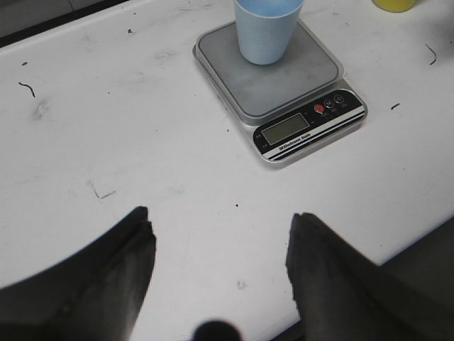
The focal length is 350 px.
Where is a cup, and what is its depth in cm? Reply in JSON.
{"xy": [265, 21], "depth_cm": 34.8}
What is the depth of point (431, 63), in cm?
47.4
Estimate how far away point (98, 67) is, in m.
0.47
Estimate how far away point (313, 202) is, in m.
0.38
